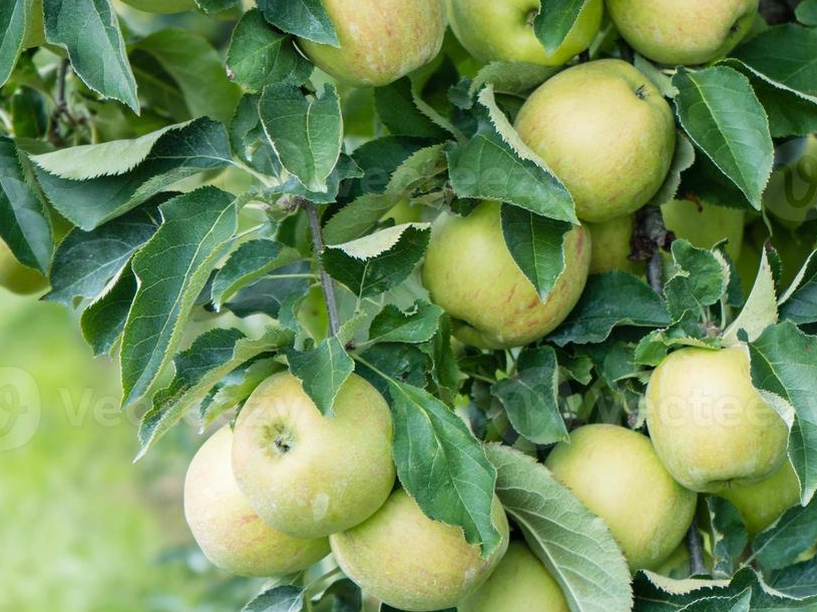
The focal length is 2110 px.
Q1. Along its longest axis, how long is the green leaf at pixel <172, 281>? No need to be exact. Write numbers in words.
A1. nine centimetres

